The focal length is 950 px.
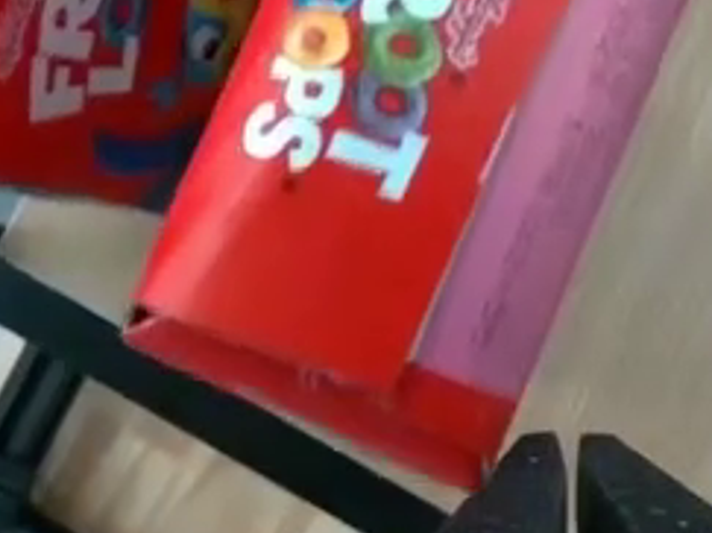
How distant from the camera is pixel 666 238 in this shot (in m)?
0.346

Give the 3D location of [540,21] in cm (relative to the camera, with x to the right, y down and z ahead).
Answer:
(1.8, -2.4, 9.2)

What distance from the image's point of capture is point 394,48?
96 mm

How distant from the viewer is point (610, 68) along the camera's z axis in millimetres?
92

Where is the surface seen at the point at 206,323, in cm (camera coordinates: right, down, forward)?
(-1.4, 0.6, 9.7)

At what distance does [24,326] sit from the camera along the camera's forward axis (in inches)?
7.96

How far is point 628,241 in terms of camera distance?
0.349 m

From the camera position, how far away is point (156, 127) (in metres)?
0.155

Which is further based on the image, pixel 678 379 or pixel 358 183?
pixel 678 379

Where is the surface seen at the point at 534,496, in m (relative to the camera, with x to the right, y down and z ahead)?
(0.016, 0.021, 0.084)

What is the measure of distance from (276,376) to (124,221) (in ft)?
0.453

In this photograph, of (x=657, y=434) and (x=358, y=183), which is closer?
(x=358, y=183)

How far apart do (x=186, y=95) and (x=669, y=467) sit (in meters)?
0.256

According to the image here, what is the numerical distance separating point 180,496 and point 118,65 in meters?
0.274

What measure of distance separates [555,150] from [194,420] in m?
0.118

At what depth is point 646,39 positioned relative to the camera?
0.304ft

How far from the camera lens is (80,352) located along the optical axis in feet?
0.651

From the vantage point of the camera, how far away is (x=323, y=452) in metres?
0.186

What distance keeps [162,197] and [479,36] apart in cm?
8.5
